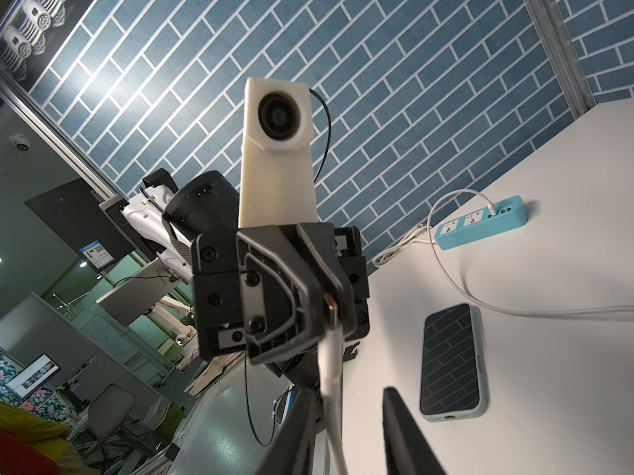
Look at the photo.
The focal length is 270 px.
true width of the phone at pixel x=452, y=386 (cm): 7.1
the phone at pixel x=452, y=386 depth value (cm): 29.4
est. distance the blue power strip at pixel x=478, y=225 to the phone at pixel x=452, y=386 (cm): 28.1
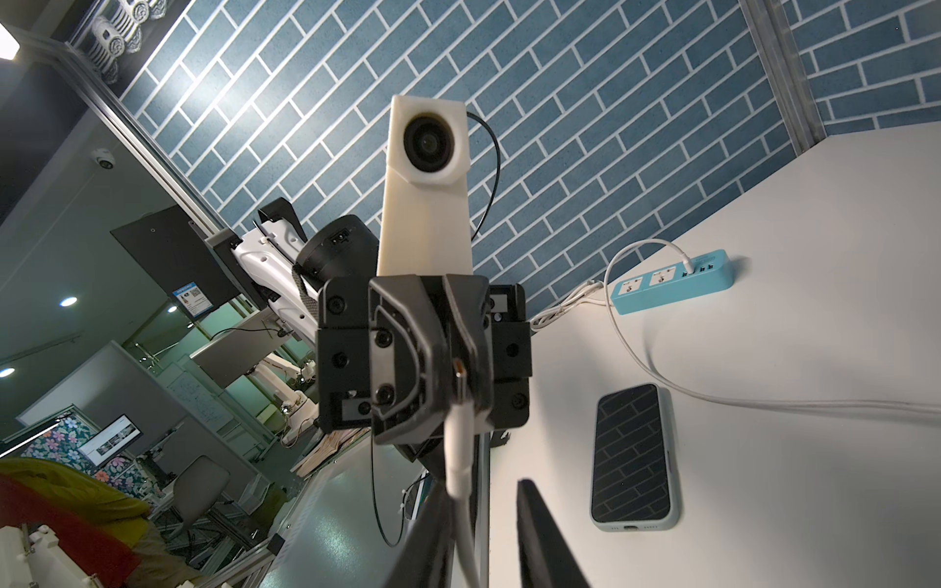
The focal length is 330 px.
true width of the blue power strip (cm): 4.9
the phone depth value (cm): 28.0
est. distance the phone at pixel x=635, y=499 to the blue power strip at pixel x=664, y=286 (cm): 29.0
